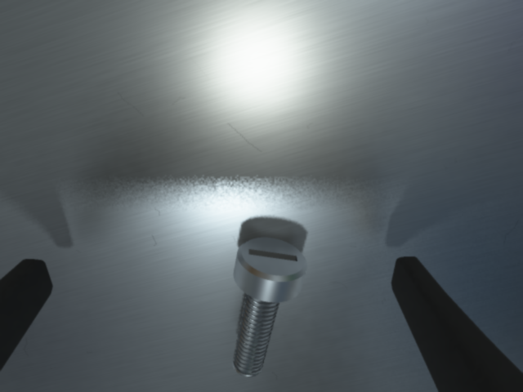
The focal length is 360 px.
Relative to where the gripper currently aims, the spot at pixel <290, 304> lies 1 in right and 1 in down.
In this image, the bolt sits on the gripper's right.
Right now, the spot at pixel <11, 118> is 3 in from the gripper tips.
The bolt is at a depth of 4 in.
